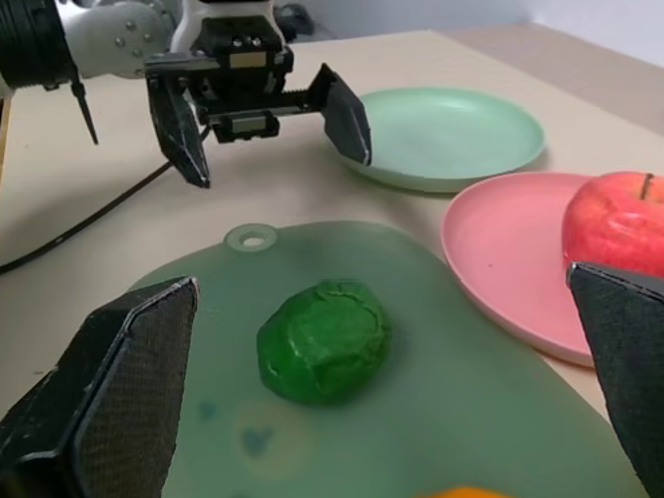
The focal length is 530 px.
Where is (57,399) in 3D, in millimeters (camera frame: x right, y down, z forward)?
(-32, 17, 61)

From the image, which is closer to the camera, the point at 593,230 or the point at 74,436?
the point at 74,436

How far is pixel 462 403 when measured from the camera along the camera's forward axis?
265 millimetres

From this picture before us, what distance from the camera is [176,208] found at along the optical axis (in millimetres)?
409

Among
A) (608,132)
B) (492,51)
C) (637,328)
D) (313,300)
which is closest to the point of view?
(637,328)

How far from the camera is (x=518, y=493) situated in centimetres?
22.7

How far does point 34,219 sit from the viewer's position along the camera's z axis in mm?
400

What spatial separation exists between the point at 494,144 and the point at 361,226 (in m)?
0.19

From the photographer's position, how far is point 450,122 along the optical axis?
0.54 metres

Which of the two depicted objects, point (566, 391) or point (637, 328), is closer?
point (637, 328)

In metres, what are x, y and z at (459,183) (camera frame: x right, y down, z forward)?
(0.099, -0.051, 0.414)

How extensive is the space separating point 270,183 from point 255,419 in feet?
0.75

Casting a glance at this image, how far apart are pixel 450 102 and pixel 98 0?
0.36 m

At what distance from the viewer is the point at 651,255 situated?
0.29 meters

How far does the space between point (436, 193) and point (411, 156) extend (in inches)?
2.44

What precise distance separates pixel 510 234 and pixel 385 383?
0.532ft

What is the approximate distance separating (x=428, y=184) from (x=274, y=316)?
208mm

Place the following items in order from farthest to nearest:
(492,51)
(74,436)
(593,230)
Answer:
1. (492,51)
2. (593,230)
3. (74,436)

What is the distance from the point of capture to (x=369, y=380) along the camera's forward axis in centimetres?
27.5

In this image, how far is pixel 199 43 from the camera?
280 millimetres

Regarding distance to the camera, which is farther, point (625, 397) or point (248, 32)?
point (248, 32)

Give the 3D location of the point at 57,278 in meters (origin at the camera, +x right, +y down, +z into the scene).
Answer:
(-0.180, 0.019, 0.344)

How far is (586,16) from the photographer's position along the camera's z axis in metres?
0.76
